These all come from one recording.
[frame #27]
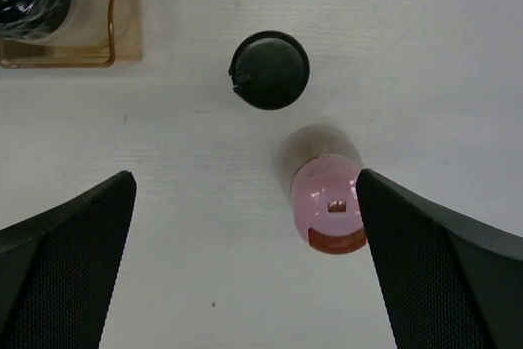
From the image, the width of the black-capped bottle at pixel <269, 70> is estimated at 1.6 inches.
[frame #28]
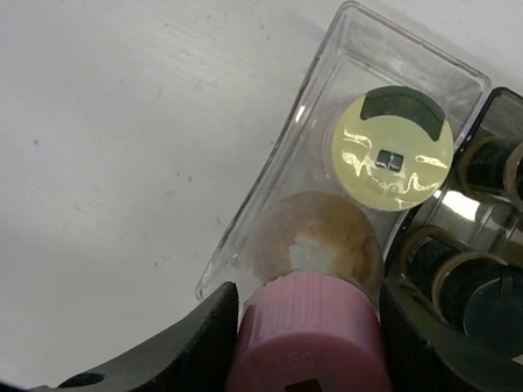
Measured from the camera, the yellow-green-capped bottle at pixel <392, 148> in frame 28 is 6.7 inches away.
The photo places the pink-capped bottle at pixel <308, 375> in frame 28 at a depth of 4.5 inches.
